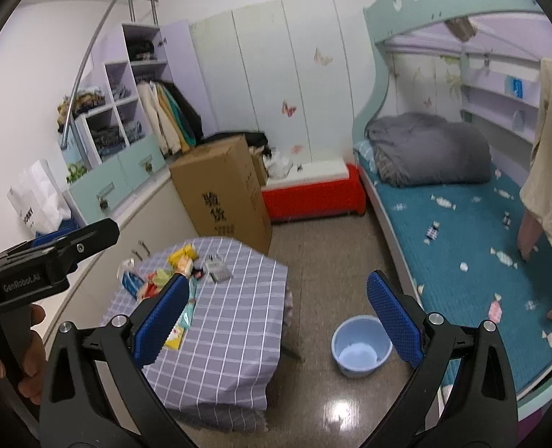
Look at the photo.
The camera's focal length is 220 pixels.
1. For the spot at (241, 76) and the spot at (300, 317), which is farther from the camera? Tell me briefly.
The spot at (241, 76).
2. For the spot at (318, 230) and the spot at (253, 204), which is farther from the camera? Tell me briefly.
The spot at (318, 230).
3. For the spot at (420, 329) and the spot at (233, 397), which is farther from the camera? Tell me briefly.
The spot at (233, 397).
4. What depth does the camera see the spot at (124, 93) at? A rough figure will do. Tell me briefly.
It's about 1.00 m away.
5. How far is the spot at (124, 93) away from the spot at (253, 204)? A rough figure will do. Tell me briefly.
Looks like 1.18 m.
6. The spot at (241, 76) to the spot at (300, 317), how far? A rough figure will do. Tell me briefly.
It comes to 1.77 m.
